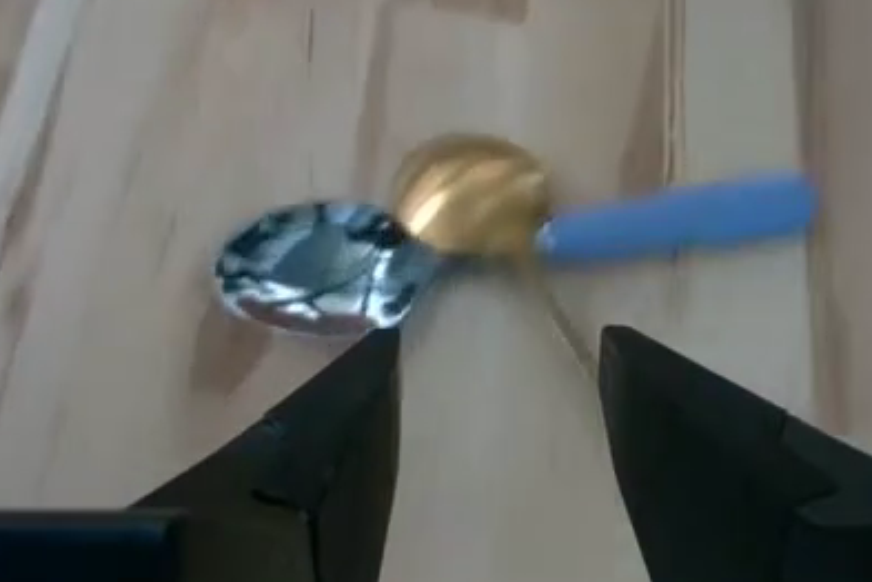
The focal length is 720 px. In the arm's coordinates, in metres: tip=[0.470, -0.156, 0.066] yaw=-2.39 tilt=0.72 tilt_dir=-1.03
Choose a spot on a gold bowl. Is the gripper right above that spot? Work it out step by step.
Gold bowl: pixel (471, 194)
Going straight down, the gripper lands at: (435, 412)
Offset right in the picture ≈ 0.006 m
Offset up in the picture ≈ 0.050 m
Picture right, in the arm's axes = (cos(yaw), sin(yaw)) = (cos(-2.39), sin(-2.39)) = (-0.731, -0.683)
Picture up, in the arm's axes = (-sin(yaw), cos(yaw)) = (0.683, -0.731)
Move = offset right × picture right + offset up × picture up = 0.006 × (-0.731, -0.683) + 0.050 × (0.683, -0.731) = (0.030, -0.041) m
New position = tip + move = (0.470, -0.156) + (0.030, -0.041) = (0.500, -0.197) m
Distance to move = √(0.030² + (-0.041)²) = 0.051 m
Lined up (within 0.02 m)? 0.051 ≥ 0.02, so no
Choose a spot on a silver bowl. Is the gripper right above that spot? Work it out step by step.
Silver bowl: pixel (309, 265)
Going straight down, the gripper lands at: (435, 412)
Offset right in the picture ≈ -0.031 m
Offset up in the picture ≈ 0.031 m
Picture right, in the arm's axes = (cos(yaw), sin(yaw)) = (cos(-2.39), sin(-2.39)) = (-0.731, -0.683)
Picture up, in the arm's axes = (-sin(yaw), cos(yaw)) = (0.683, -0.731)
Move = offset right × picture right + offset up × picture up = -0.031 × (-0.731, -0.683) + 0.031 × (0.683, -0.731) = (0.044, -0.001) m
New position = tip + move = (0.470, -0.156) + (0.044, -0.001) = (0.514, -0.157) m
Distance to move = √(0.044² + (-0.001)²) = 0.044 m
Lined up (within 0.02 m)? 0.044 ≥ 0.02, so no
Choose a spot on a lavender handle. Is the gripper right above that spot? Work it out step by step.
Lavender handle: pixel (682, 221)
Going straight down, the gripper lands at: (435, 412)
Offset right in the picture ≈ 0.063 m
Offset up in the picture ≈ 0.050 m
Picture right, in the arm's axes = (cos(yaw), sin(yaw)) = (cos(-2.39), sin(-2.39)) = (-0.731, -0.683)
Picture up, in the arm's axes = (-sin(yaw), cos(yaw)) = (0.683, -0.731)
Move = offset right × picture right + offset up × picture up = 0.063 × (-0.731, -0.683) + 0.050 × (0.683, -0.731) = (-0.012, -0.080) m
New position = tip + move = (0.470, -0.156) + (-0.012, -0.080) = (0.458, -0.236) m
Distance to move = √((-0.012)² + (-0.080)²) = 0.081 m
Lined up (within 0.02 m)? 0.081 ≥ 0.02, so no
